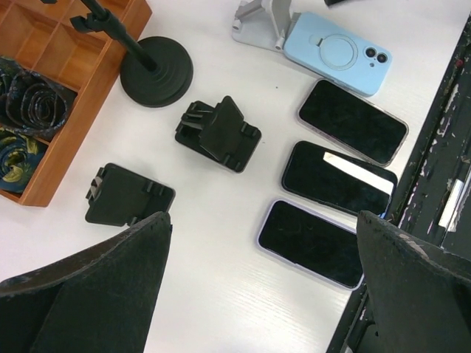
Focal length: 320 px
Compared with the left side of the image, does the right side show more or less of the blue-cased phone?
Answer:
More.
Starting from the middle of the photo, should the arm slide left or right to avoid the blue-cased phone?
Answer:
Left.
